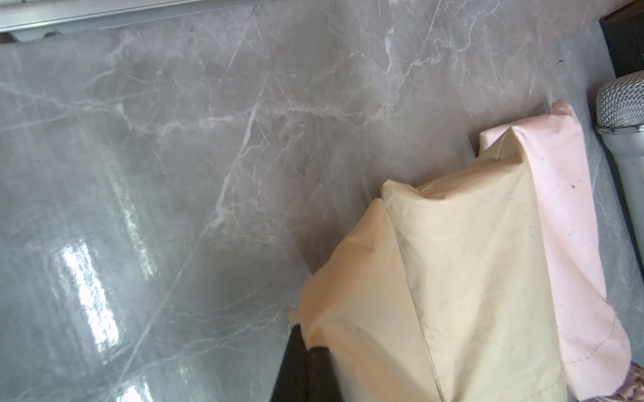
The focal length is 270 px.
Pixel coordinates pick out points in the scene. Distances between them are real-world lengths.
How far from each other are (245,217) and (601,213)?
301 mm

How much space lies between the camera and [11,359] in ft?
0.333

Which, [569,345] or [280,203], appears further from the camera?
[569,345]

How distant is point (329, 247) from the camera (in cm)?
15.2

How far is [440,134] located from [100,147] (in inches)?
7.38

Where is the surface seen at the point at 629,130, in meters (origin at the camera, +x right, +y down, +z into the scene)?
(0.233, -0.051, 0.218)

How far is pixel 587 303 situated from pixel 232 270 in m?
0.234

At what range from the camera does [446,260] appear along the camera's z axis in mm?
146

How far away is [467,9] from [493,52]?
35mm

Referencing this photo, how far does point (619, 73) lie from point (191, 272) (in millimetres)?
383

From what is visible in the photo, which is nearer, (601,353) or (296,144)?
(296,144)

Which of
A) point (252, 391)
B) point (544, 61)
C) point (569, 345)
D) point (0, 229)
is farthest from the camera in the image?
point (544, 61)

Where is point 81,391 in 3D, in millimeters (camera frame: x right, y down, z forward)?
(-98, 72, 110)

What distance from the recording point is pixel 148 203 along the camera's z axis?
0.118 meters

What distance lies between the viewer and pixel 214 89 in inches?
5.03

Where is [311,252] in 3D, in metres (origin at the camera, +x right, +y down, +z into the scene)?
(-0.006, 0.025, 0.148)

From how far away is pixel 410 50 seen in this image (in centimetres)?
17.2

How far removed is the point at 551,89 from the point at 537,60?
0.026 m

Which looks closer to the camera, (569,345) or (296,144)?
(296,144)

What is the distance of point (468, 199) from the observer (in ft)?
0.442

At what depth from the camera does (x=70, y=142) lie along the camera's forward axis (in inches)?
4.20

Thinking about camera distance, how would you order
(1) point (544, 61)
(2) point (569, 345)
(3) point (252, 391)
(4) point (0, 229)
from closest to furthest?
1. (4) point (0, 229)
2. (3) point (252, 391)
3. (2) point (569, 345)
4. (1) point (544, 61)

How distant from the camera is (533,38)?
0.714 ft
